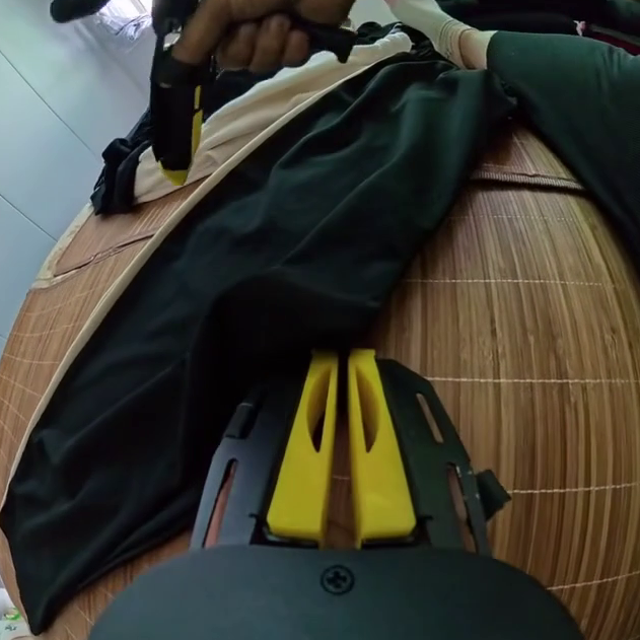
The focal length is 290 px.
I want to know how far pixel 595,360 is from the camera. Give it in inches. Roughly is fine. Write numbers in words.
six inches
Compute the norm of the vector from pixel 467,343 to pixel 122,491. Give it in inches. Roughly is fine. Write numbers in words.
fourteen inches
I'm trying to tell which is farther from the camera, pixel 467,343 or pixel 544,200.
pixel 544,200
Now find how far pixel 595,360 is from pixel 274,150. Give it in inches. Roughly is fine. Write numbers in words.
eighteen inches
From pixel 544,200, how far is pixel 551,570, in inches? Roughly is fine. Write numbers in words.
thirteen inches
How much farther away does pixel 122,491 sit than pixel 551,570, in inches? Roughly is fine. Write numbers in words.
five inches
Camera-to-pixel 274,150 range, in inches? Roughly is fine. Write numbers in words.
fifteen inches
